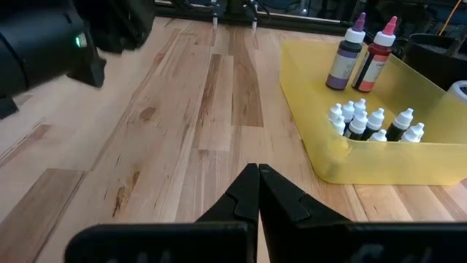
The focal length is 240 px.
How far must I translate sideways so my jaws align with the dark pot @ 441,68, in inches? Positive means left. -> -10.5
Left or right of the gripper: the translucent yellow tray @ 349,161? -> right
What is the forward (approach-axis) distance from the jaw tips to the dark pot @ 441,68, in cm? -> 23.0
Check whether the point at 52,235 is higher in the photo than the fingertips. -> no
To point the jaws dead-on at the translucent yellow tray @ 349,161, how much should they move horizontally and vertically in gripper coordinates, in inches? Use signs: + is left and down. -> -3.9, 2.0
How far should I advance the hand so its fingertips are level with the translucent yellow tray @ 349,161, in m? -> 0.106
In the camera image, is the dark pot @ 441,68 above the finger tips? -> yes
